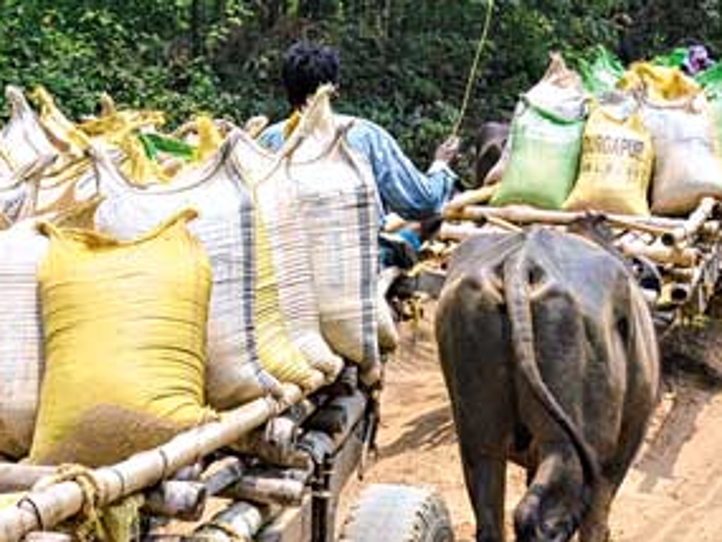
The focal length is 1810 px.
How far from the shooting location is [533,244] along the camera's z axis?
565cm

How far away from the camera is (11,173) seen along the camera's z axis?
5.51 meters

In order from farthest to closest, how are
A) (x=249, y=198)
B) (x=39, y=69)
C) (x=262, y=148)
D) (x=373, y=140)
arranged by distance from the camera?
(x=39, y=69)
(x=373, y=140)
(x=262, y=148)
(x=249, y=198)

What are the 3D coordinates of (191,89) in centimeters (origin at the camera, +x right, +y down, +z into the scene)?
(-120, -128, 1272)

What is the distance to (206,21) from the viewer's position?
553 inches

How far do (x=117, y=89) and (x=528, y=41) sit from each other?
4.30 meters

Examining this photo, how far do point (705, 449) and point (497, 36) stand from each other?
7452 millimetres

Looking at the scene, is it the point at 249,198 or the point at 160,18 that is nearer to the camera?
the point at 249,198

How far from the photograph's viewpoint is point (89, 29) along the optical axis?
13.1 metres

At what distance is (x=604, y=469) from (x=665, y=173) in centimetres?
351

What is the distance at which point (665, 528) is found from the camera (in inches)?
286

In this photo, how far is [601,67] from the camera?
10.4 metres

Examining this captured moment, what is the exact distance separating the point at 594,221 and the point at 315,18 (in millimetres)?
6713

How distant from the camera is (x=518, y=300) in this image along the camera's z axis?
5.41m

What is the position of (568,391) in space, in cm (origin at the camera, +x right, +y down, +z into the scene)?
(62, 36, 547)

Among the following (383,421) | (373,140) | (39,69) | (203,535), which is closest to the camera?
(203,535)

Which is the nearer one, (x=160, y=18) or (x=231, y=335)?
(x=231, y=335)

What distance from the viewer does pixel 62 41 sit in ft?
40.5

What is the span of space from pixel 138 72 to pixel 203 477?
350 inches

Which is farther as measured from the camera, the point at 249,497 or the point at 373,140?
the point at 373,140

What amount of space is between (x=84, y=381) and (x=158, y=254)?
1.14ft

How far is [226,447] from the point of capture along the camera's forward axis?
168 inches

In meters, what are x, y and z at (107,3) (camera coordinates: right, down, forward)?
(-1.93, -2.04, 13.63)
